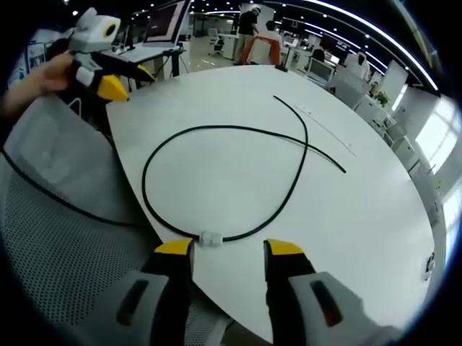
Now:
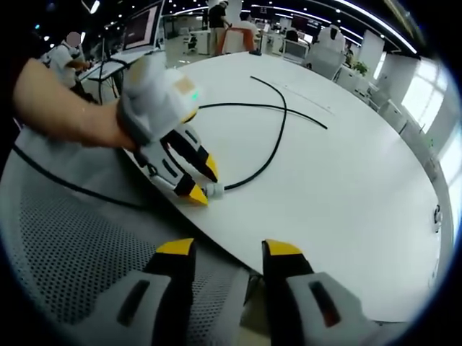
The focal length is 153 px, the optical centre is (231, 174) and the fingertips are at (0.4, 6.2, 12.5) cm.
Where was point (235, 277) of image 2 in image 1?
[216, 324]
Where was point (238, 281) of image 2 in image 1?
[218, 327]
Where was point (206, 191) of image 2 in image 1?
[202, 240]
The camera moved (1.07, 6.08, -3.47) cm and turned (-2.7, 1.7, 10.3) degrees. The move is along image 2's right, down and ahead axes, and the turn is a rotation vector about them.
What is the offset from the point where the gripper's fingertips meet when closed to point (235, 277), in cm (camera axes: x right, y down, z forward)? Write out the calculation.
In image 1: (216, 324)
Lens distortion: too large to triangulate
Estimated depth ≈ 16.2 cm
Right of the camera ≈ 0.5 cm
Down from the camera ≈ 13.2 cm
From the fingertips = (right, down, depth) - fingertips = (0.5, 13.2, 16.2) - (0.4, 6.2, 12.5) = (0.1, 7.0, 3.7) cm
Between the fingers? no
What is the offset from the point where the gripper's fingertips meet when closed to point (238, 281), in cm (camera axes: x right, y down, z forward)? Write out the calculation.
In image 1: (218, 327)
Lens distortion: too large to triangulate
Estimated depth ≈ 15.5 cm
Right of the camera ≈ 0.9 cm
Down from the camera ≈ 13.3 cm
From the fingertips = (right, down, depth) - fingertips = (0.9, 13.3, 15.5) - (0.4, 6.2, 12.5) = (0.5, 7.1, 3.0) cm
Between the fingers? no
